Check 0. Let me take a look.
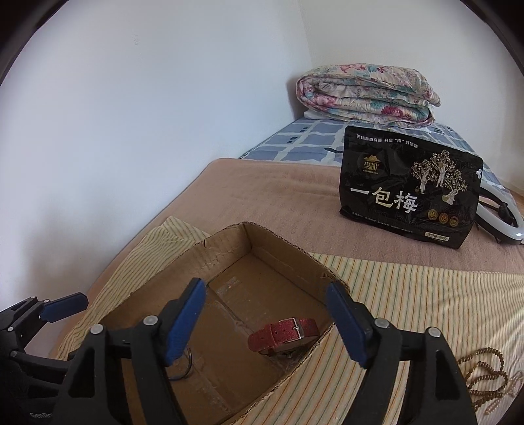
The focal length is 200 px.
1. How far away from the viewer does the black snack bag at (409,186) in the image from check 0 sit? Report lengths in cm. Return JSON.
{"value_cm": 23.7}
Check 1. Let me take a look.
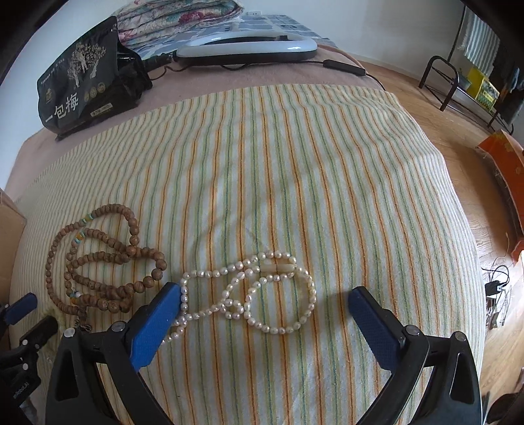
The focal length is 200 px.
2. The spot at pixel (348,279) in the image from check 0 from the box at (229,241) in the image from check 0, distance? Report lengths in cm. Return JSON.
{"value_cm": 16.2}
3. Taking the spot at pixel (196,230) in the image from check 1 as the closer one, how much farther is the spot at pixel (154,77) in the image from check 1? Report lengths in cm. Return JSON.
{"value_cm": 11.6}
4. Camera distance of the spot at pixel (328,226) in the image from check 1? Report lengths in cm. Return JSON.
{"value_cm": 11.7}
